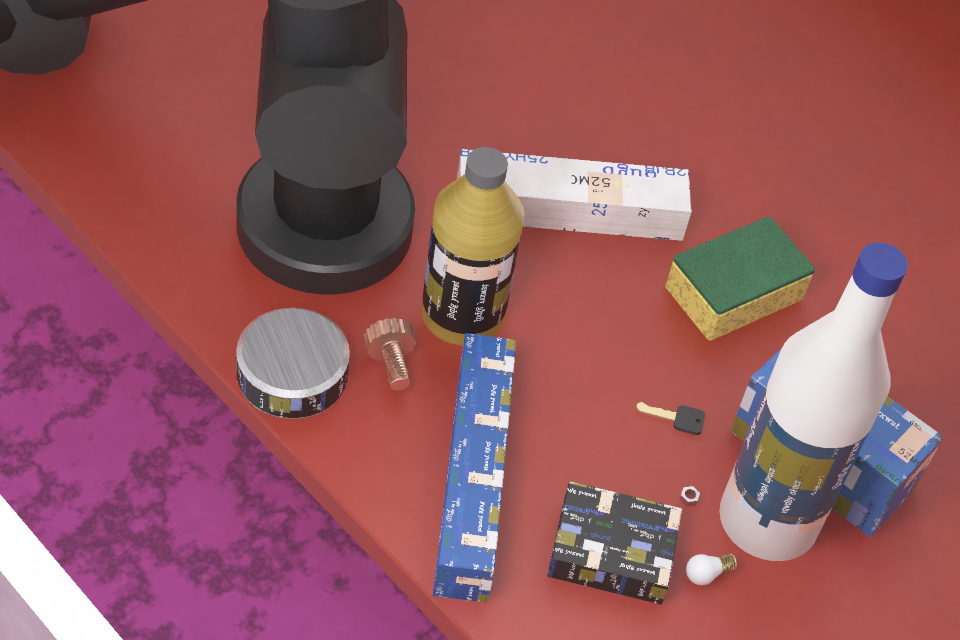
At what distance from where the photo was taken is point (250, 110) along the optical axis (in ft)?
5.030

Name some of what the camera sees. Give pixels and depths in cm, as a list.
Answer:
- nut (687,500): 132.7 cm
- box (475,470): 127.7 cm

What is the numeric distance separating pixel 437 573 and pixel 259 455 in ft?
3.149

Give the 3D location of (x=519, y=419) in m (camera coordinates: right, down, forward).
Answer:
(0.030, 0.076, 1.364)

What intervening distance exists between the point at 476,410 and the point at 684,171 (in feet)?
1.035

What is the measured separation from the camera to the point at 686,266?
142.3 centimetres

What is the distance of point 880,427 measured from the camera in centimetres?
130.5

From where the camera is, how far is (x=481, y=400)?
131.5 cm

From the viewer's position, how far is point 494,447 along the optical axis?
4.235ft

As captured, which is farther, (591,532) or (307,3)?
(591,532)

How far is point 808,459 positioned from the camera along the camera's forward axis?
120.5 centimetres

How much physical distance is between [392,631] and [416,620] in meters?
0.031

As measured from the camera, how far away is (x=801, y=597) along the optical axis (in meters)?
1.294

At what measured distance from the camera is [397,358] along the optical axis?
53.37 inches

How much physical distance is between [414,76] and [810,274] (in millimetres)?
398

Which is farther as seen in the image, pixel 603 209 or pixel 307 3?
pixel 603 209

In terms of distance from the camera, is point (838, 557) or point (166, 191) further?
point (166, 191)

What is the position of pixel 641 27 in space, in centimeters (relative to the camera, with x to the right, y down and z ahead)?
(15.0, -27.1, 165.1)
